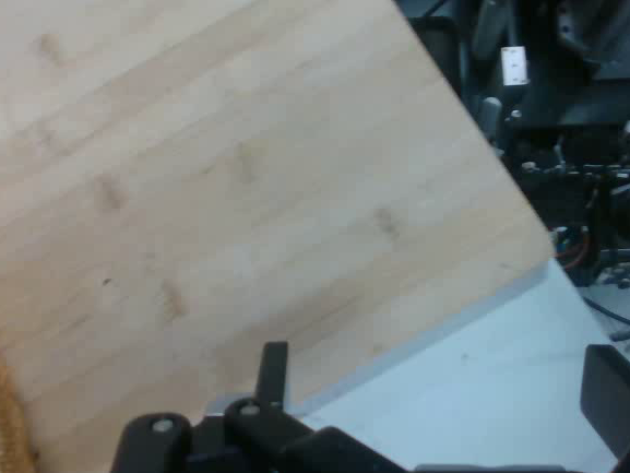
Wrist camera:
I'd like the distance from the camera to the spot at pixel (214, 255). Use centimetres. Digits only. 34.7
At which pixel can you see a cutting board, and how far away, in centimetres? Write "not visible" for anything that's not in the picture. (223, 179), 35.5 cm
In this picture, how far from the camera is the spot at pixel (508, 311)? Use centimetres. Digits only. 36.1
